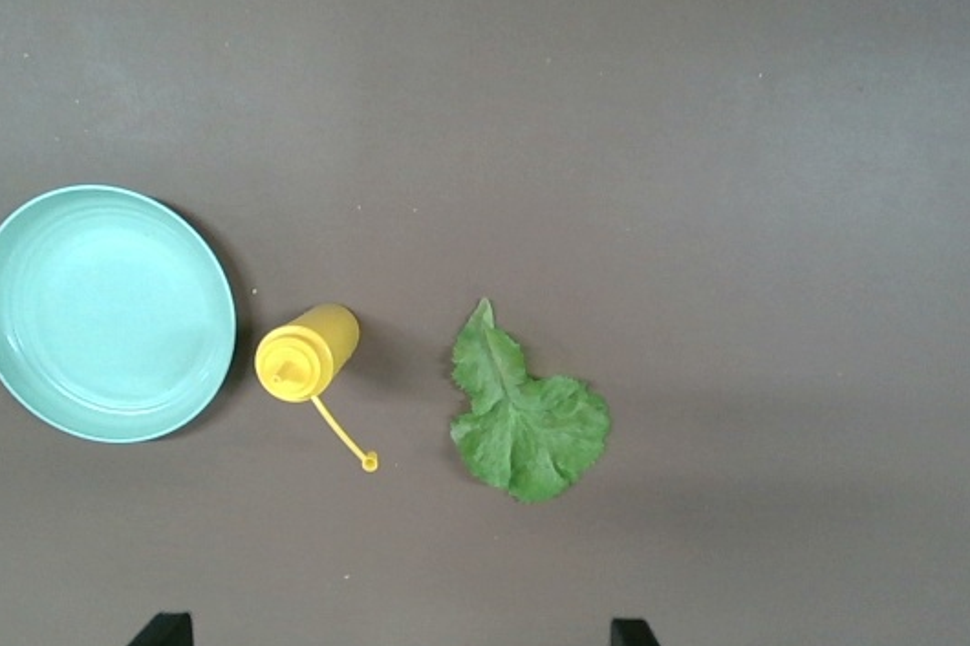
Query: How much reach is still needed along the approach axis to get level with the yellow squeeze bottle?
(a) 103.8 cm
(b) 25.8 cm
(c) 51.8 cm
(d) 12.9 cm
Result: (b) 25.8 cm
Query: What's the along-axis gap between the gripper tips and the green lettuce leaf?
(a) 41.0 cm
(b) 67.1 cm
Result: (a) 41.0 cm
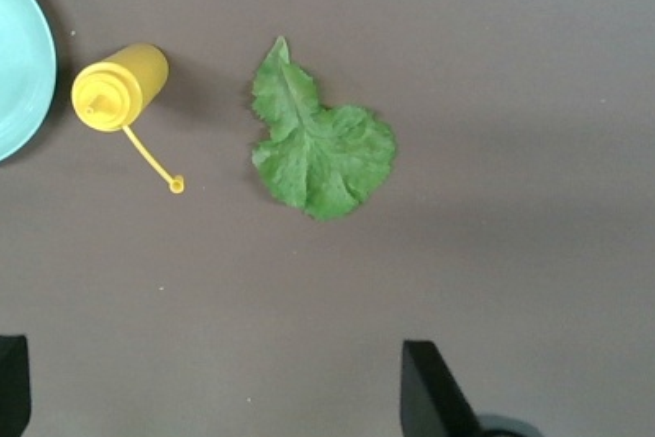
Query: How much reach is still needed along the approach axis to get level with the green lettuce leaf?
(a) 40.7 cm
(b) 84.6 cm
Result: (a) 40.7 cm
Query: What's the along-axis gap between the gripper tips and the yellow squeeze bottle?
(a) 25.6 cm
(b) 12.8 cm
(c) 6.4 cm
Result: (a) 25.6 cm
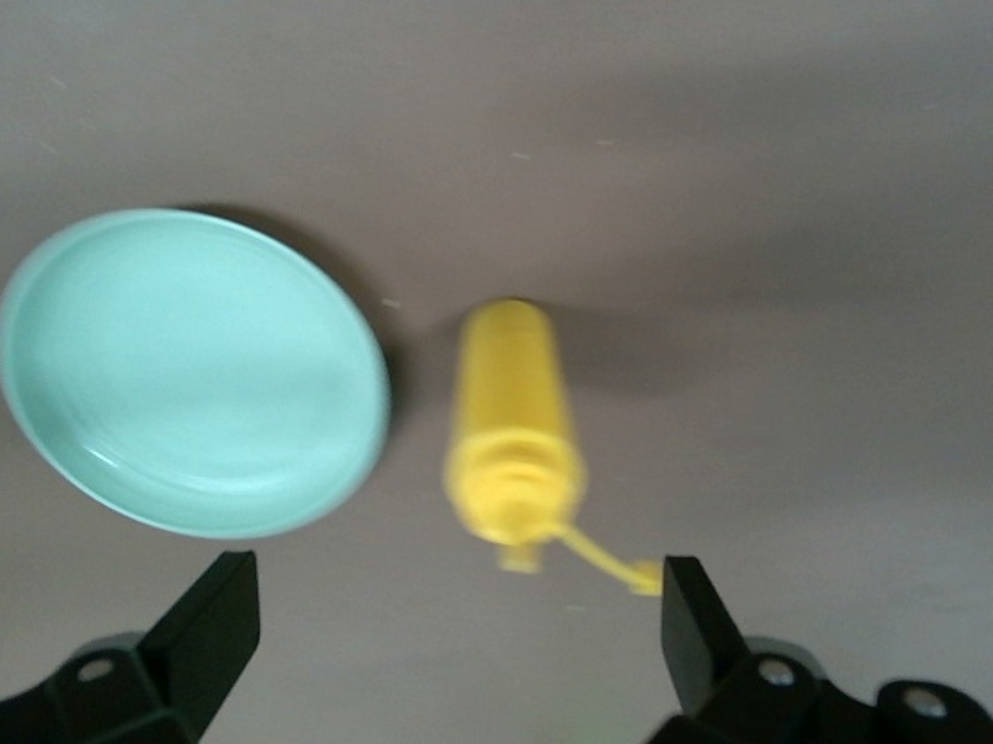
Query: How much reach is still needed along the approach axis to get level with the mint-green plate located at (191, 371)?
(a) 4.9 cm
(b) 22.6 cm
(c) 2.3 cm
(d) 10.5 cm
Result: (b) 22.6 cm
